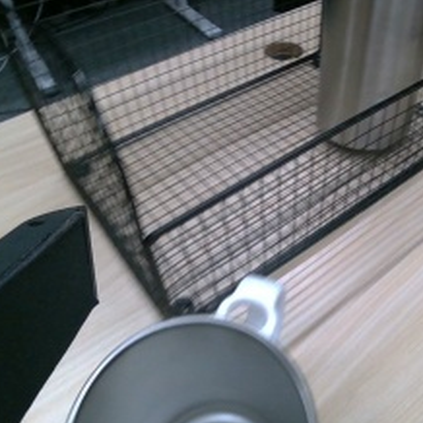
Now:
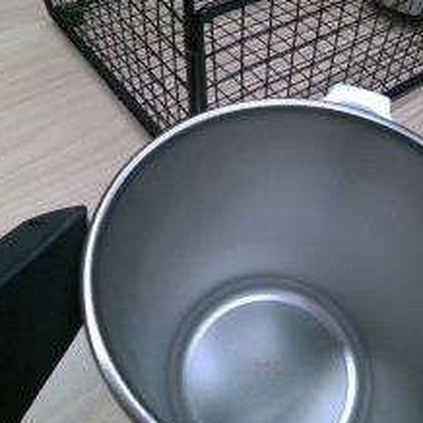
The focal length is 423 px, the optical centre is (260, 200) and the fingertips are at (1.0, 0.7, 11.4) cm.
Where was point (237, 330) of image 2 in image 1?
out of view
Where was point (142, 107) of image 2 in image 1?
[131, 252]
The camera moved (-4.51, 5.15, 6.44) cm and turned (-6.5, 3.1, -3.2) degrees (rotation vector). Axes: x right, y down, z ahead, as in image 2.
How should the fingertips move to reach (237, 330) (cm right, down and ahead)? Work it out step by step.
Match in image 1: out of view, so can't triangulate
Depth ≈ 11.5 cm
Right of the camera = (x − centre x) × depth ÷ focal length = (237 − 260) × 11.5 ÷ 423 = -0.6 cm
Down from the camera = (y − centre y) × depth ÷ focal length = (330 − 200) × 11.5 ÷ 423 = 3.5 cm
Offset = (right, down, depth) − fingertips = (-0.6, 3.5, 11.5) − (1.0, 0.7, 11.4) = (-1.6, 2.8, 0.1) cm
Between the fingers? no
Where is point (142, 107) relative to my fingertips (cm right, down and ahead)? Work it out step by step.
Match in image 1: (131, 252)
Lens distortion: small
With the camera's turn undone = (131, 252) rotated by (6.5, -3.1, 3.2) degrees = (105, 196)
Shift in y = 196 − 107 = 89 px
Pixels from centre = 196 − 200 = -4 px
Depth = (focal length × move down − pixels from centre × move ahead) ÷ shift = (423 × 5.15 − (-4) × 6.44) ÷ 89 = (2178.45 − (-25.76)) ÷ 89 = 2204.21 ÷ 89 = 24.8 cm
Right of the camera = (x − centre x) × depth ÷ focal length = (142 − 260) × 24.8 ÷ 423 = -6.9 cm
Down from the camera = (y − centre y) × depth ÷ focal length = (107 − 200) × 24.8 ÷ 423 = -5.5 cm
Offset = (right, down, depth) − fingertips = (-6.9, -5.5, 24.8) − (1.0, 0.7, 11.4) = (-7.9, -6.2, 13.4) cm
Between the fingers? no
